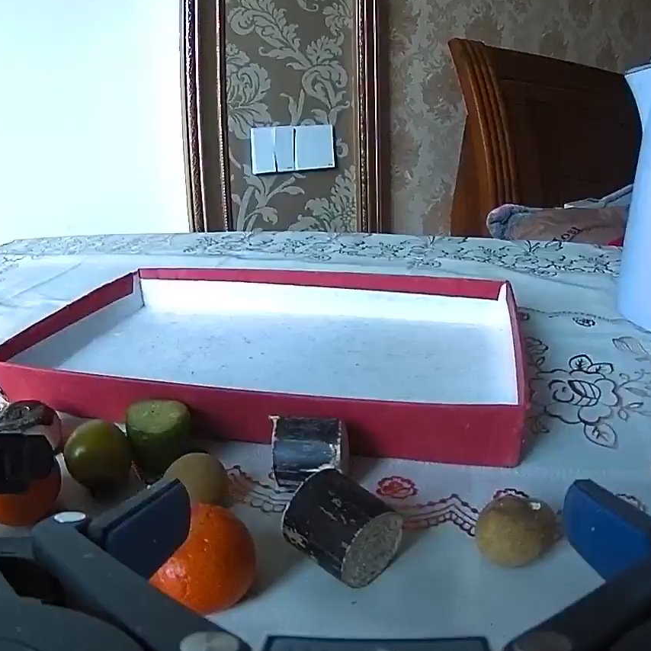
Q1. Sweeping across the image from its left edge, which of the round yellowish fruit seen at (517, 530) or the dark cylinder seen at (344, 527) would the gripper draw level with first?
A1. The dark cylinder

Q2. Suppose the round yellowish fruit seen at (517, 530) stays put and the dark cylinder seen at (344, 527) is blown toward it. Would the dark cylinder seen at (344, 527) drift to the right in the photo?
A2. Yes

